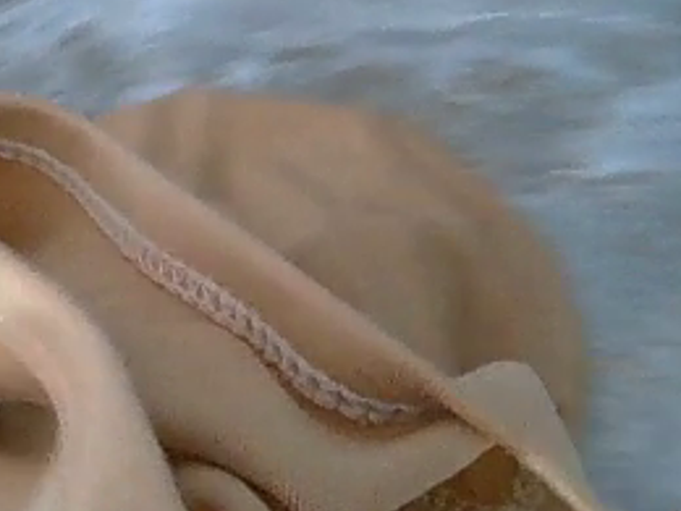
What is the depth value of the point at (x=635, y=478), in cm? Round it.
About 29 cm
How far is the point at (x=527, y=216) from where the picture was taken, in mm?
About 319 mm
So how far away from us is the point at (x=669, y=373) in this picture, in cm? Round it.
About 29 cm
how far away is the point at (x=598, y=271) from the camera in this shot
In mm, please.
About 308 mm
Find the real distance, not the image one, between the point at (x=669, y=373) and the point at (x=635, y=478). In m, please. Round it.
About 0.03 m
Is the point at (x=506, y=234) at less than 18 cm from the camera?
No
